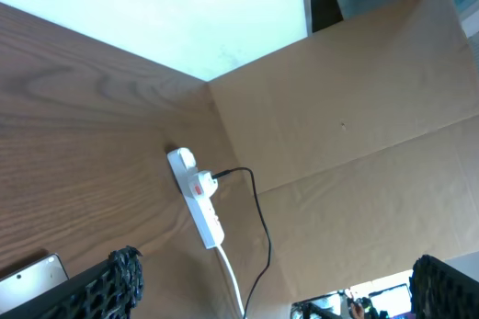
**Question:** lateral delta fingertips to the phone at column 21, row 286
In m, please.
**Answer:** 0.216 to the left

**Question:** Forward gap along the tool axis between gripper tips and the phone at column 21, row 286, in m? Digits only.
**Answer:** 0.108

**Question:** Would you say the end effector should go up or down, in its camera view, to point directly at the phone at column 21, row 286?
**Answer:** down

